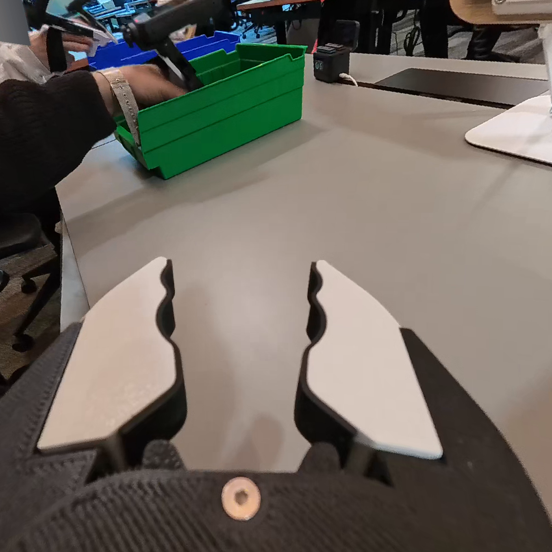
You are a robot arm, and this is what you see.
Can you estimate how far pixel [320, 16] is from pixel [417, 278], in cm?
265.5
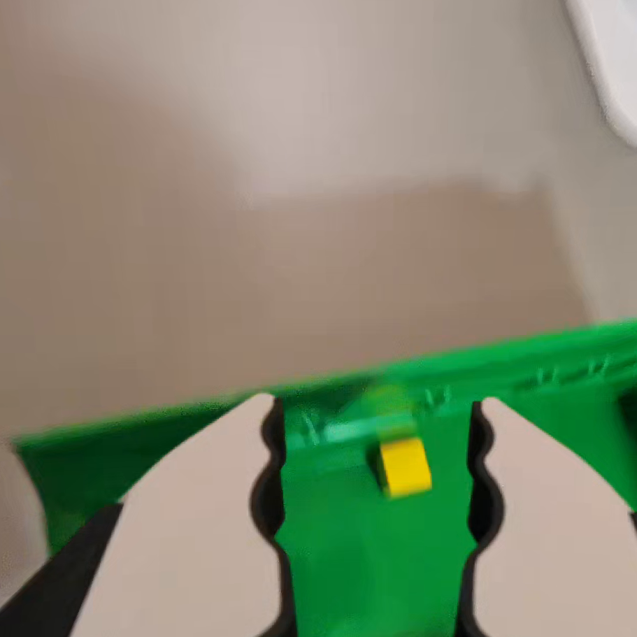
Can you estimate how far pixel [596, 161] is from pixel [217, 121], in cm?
22.0
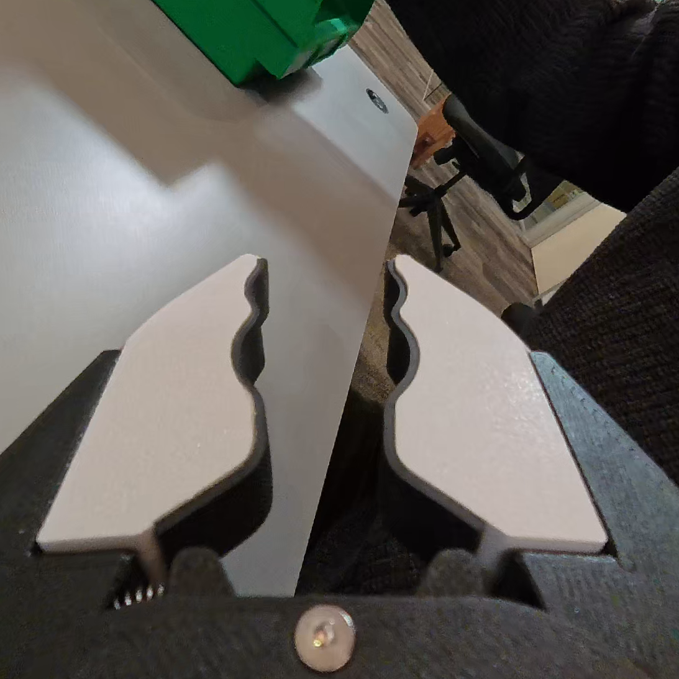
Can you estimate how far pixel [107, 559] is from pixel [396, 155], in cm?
48.2
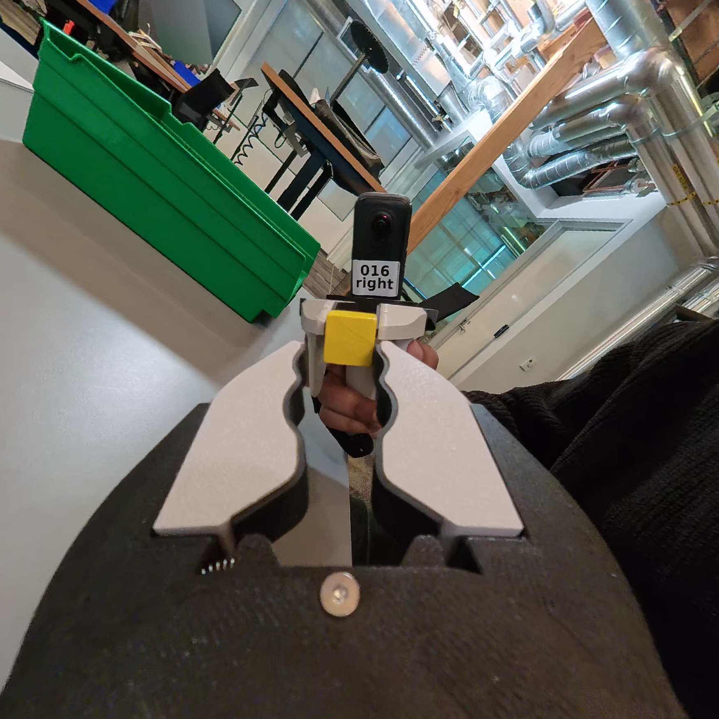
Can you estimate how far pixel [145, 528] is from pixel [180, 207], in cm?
35.0
